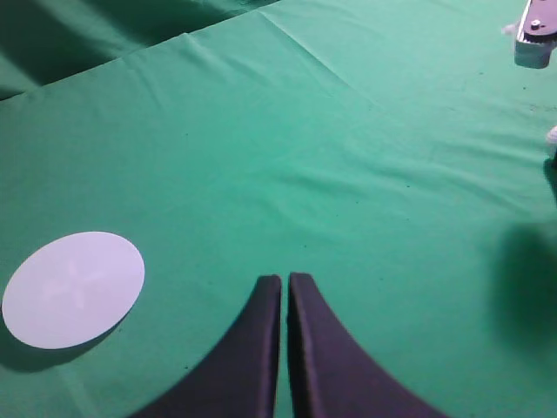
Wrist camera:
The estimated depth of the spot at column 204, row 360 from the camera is 76 mm.
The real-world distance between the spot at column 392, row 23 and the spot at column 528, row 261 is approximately 421 mm.
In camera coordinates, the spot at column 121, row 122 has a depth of 568 mm.
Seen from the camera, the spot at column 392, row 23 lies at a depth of 633 mm.
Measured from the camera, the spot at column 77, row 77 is 669 mm away.
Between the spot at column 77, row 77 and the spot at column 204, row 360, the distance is 696 mm.
